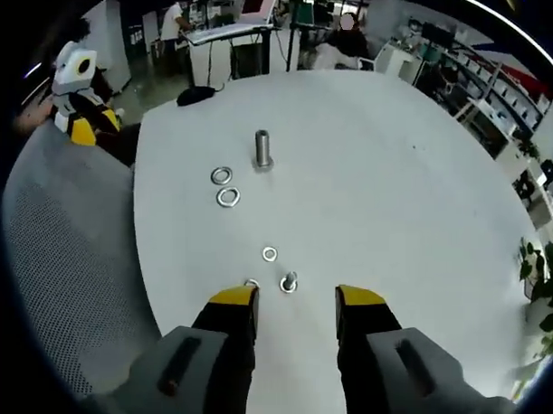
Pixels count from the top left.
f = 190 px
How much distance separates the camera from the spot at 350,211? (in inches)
~10.7 inches
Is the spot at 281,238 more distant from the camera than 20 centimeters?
Yep
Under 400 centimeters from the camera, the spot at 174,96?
Yep
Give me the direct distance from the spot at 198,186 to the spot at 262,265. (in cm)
~16.2 centimeters
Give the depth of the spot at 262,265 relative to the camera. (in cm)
~22.9 centimeters
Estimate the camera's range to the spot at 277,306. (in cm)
~20.3 centimeters
